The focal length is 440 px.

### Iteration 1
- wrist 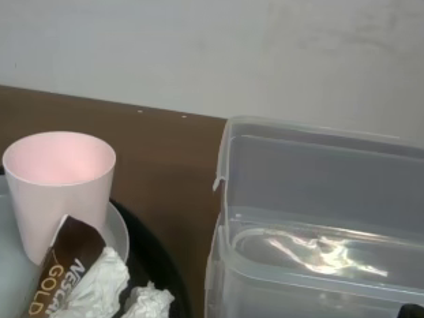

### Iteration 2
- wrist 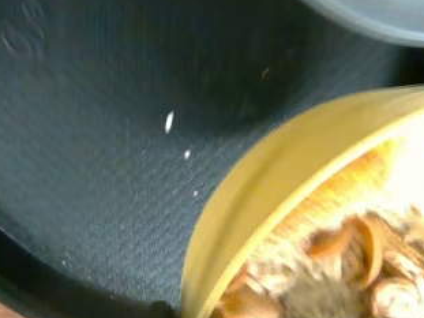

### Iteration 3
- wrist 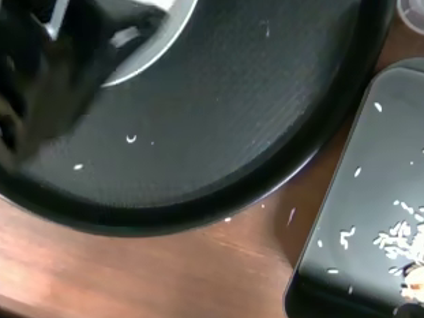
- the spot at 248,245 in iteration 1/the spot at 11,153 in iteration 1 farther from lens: The spot at 248,245 in iteration 1.
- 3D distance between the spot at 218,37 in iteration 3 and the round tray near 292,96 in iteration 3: 0.061 metres.
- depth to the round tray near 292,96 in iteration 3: 0.294 metres.
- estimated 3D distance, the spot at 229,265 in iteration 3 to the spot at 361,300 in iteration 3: 0.097 metres.
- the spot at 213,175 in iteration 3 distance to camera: 0.319 metres.
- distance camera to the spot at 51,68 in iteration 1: 0.621 metres.
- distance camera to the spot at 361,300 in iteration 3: 0.325 metres.
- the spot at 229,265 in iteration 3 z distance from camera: 0.339 metres.
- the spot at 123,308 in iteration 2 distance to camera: 0.214 metres.
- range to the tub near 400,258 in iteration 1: 0.401 metres.
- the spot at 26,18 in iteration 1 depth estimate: 0.590 metres.
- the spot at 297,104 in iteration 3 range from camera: 0.295 metres.
